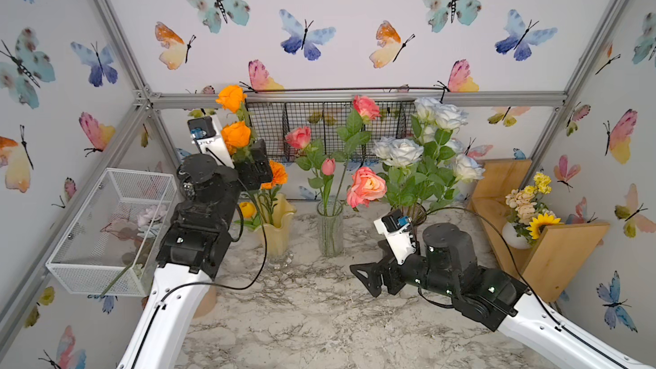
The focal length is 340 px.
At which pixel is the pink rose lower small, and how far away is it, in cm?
(328, 166), 87.3 cm
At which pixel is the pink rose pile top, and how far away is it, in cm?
(366, 186), 66.6 cm
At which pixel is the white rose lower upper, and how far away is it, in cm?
(383, 147), 81.3 cm
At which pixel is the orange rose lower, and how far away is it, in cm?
(232, 98), 82.8 cm
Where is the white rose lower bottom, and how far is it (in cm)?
(405, 184), 83.8 cm
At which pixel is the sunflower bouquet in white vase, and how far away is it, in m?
(523, 207), 0.885 m
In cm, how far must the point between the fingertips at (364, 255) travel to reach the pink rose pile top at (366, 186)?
14.2
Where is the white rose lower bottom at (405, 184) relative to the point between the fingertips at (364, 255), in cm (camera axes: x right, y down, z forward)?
11.4, -16.8, 14.4
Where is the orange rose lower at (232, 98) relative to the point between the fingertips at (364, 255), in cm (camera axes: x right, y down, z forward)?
-31.4, -37.6, 13.5
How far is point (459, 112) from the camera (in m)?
0.756
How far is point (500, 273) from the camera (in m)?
0.523
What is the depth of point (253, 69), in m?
0.919
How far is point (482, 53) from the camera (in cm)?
88.5
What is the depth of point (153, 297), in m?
0.440
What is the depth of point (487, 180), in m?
1.083
